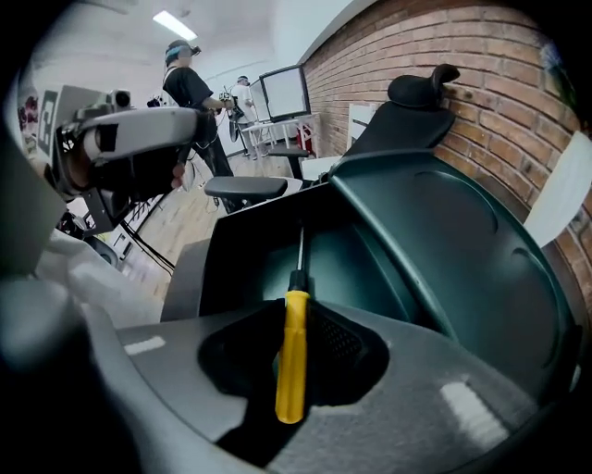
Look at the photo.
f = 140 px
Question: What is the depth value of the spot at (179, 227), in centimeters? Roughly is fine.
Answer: approx. 158 centimeters

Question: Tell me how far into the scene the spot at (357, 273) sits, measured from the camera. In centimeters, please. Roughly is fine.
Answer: approx. 12 centimeters

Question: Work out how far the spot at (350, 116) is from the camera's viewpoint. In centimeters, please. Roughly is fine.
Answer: approx. 81 centimeters

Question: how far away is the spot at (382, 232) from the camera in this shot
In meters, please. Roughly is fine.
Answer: approx. 0.07 meters

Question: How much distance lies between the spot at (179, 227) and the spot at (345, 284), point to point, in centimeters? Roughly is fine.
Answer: approx. 218 centimeters

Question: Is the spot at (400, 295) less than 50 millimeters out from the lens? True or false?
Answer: false

